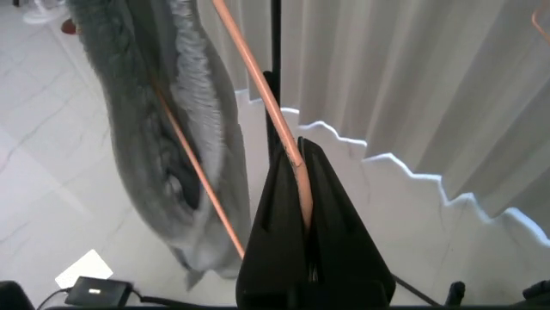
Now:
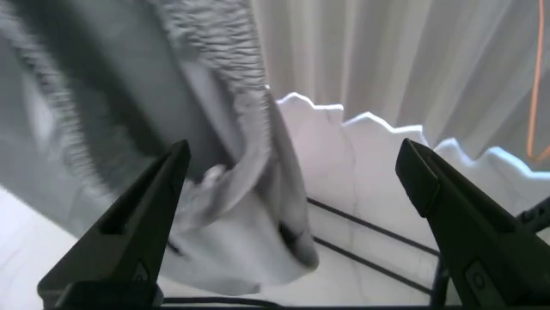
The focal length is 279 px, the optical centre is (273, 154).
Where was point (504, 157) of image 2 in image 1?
[521, 219]
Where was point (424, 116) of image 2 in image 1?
[446, 168]
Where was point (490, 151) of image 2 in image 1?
[508, 211]
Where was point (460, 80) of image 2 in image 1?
[488, 139]
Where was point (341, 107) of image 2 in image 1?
[365, 143]
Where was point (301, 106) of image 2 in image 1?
[326, 135]
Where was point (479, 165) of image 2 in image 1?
[495, 223]
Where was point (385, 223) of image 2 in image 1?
[392, 266]
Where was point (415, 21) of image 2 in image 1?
[453, 76]
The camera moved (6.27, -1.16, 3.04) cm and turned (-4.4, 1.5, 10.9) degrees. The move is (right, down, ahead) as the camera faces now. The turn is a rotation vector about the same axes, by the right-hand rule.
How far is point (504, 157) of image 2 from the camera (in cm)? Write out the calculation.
In image 1: (521, 219)
Lens distortion: small
With the camera's turn undone = (521, 219) rotated by (4.4, -1.5, -10.9) degrees = (512, 150)
Disparity in x = 512 - 504 = 8 px, too small to triangulate
Depth ≈ 118.0 cm
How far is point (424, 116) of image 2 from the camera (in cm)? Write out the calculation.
In image 1: (446, 168)
Lens distortion: small
With the camera's turn undone = (446, 168) rotated by (4.4, -1.5, -10.9) degrees = (434, 115)
Disparity in x = 434 - 424 = 10 px
Pixels from centre = 434 - 273 = 161 px
Depth = (focal length · move right - pixels from centre · move ahead) / disparity = (279 · 6.27 - 161 · 3.04) / 10 = (1749.33 - 489.44) / 10 = 1259.89 / 10 = 126.0 cm
